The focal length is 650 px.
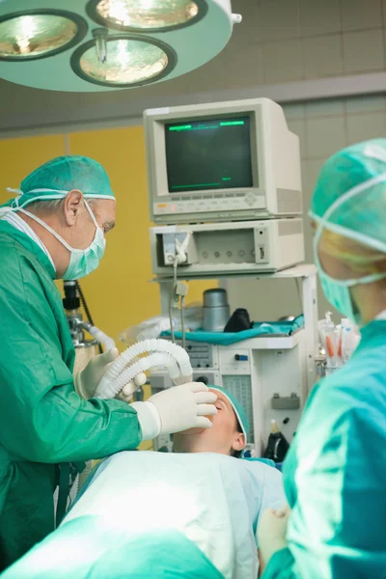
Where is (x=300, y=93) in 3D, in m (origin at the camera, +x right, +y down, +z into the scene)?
(0.72, -1.31, 4.29)

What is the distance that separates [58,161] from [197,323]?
128cm

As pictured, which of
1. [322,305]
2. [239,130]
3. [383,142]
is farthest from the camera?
[322,305]

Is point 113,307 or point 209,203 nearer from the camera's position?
point 209,203

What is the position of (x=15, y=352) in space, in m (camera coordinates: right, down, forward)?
(-0.41, 0.15, 1.49)

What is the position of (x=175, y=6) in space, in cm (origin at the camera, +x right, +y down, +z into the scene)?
(-3, -54, 124)

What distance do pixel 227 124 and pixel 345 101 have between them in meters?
1.95

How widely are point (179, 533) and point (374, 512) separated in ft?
2.11

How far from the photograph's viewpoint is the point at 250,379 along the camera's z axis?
2723mm

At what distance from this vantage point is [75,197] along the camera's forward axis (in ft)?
5.94

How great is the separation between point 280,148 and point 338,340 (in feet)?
2.81

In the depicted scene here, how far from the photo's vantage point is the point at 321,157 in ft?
14.4

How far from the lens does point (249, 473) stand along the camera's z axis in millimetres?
1835

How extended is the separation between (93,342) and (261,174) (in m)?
1.30

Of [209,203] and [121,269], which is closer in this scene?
[209,203]

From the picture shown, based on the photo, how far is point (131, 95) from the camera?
465 centimetres

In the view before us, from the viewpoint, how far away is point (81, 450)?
158 centimetres

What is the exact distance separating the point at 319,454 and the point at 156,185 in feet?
6.52

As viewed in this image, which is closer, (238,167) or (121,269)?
(238,167)

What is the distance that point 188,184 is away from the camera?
8.99 ft

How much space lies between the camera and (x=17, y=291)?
1.55 metres

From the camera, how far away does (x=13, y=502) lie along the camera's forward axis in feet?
5.34

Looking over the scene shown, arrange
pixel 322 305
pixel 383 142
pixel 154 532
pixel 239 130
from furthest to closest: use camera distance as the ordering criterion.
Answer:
pixel 322 305 > pixel 239 130 > pixel 154 532 > pixel 383 142
